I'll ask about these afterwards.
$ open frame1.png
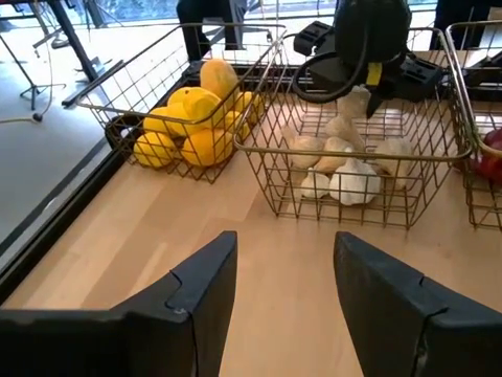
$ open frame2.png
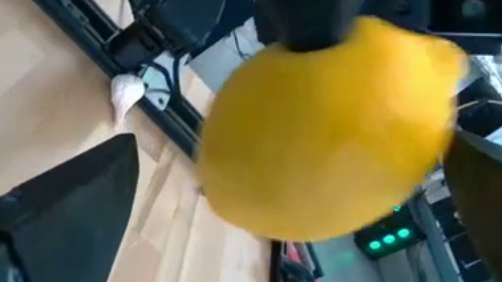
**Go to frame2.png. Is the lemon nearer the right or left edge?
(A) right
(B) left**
A

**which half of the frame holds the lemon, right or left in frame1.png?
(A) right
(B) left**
B

